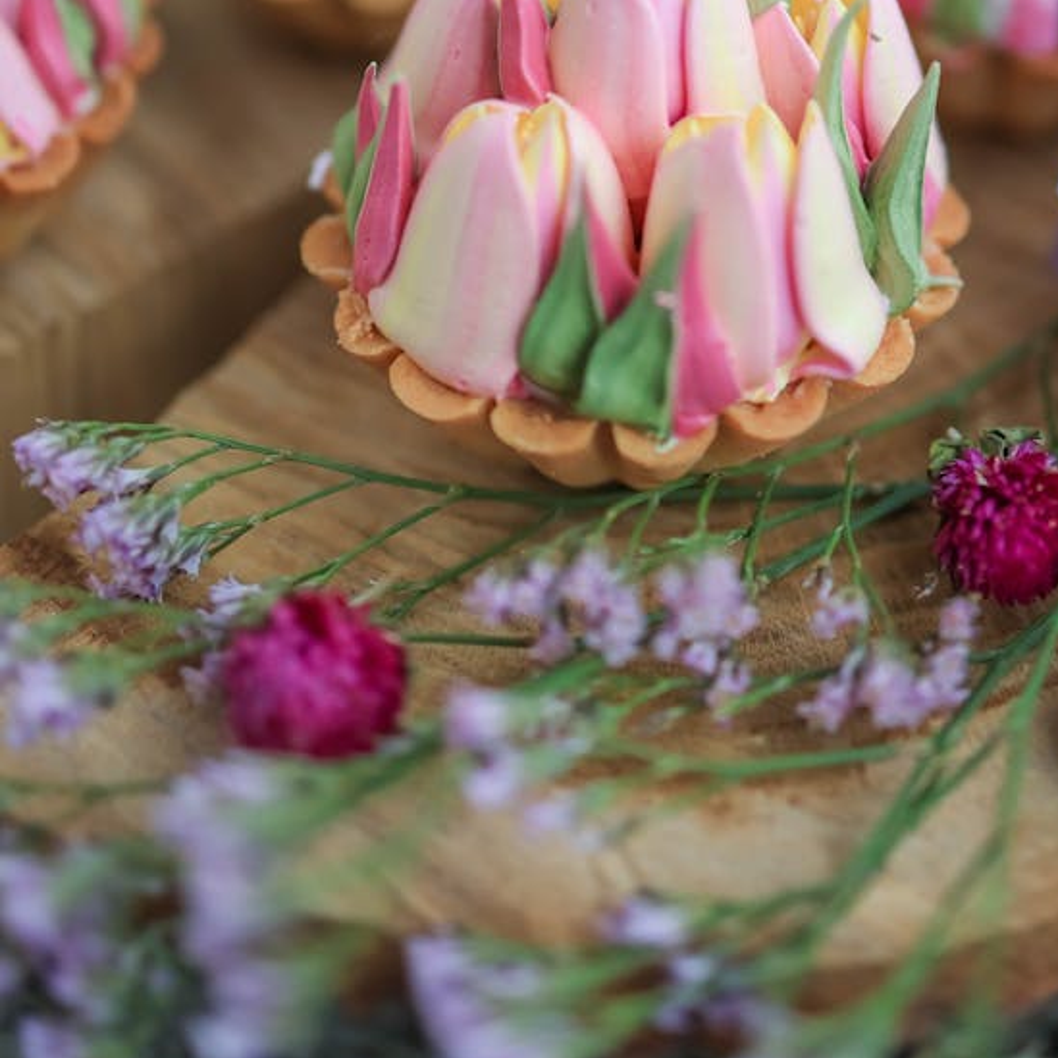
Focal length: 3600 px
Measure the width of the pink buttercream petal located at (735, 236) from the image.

I'd say 0.016 m.

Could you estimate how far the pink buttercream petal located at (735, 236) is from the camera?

About 0.388 m from the camera.

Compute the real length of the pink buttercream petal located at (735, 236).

I'd put the pink buttercream petal located at (735, 236) at 0.030 m.

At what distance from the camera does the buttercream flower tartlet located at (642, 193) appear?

The buttercream flower tartlet located at (642, 193) sits about 0.404 m away.

